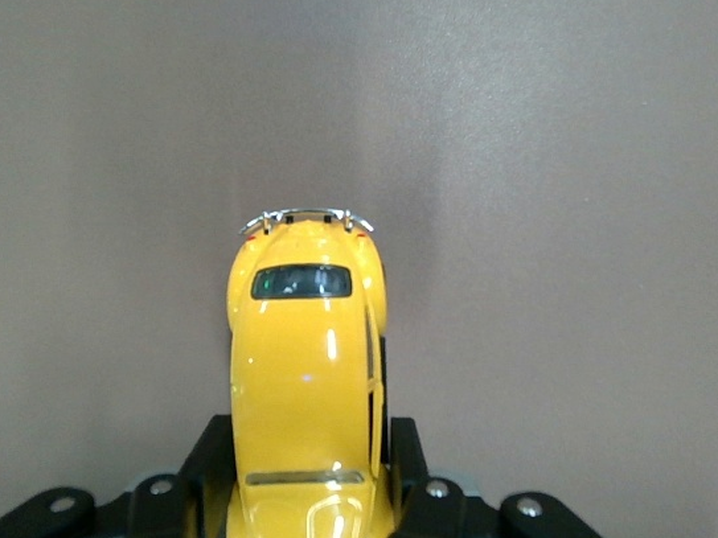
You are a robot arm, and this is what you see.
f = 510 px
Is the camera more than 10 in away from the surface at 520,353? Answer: no
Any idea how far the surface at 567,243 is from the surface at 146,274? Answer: Just about 15.4 cm.
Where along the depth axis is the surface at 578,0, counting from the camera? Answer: 18.3 cm from the camera.
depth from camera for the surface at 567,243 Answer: Approximately 18.7 cm.
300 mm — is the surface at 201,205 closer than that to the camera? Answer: yes
